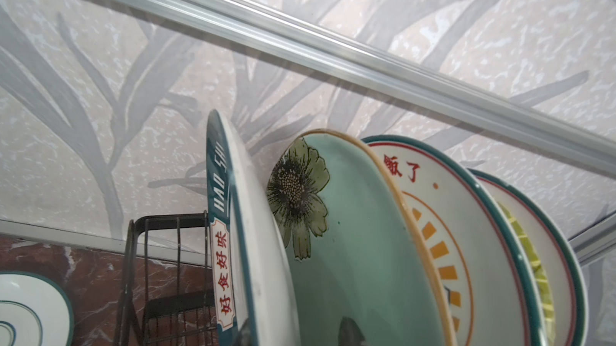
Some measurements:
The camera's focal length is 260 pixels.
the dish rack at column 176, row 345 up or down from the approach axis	down
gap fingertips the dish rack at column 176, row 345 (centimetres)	36.9
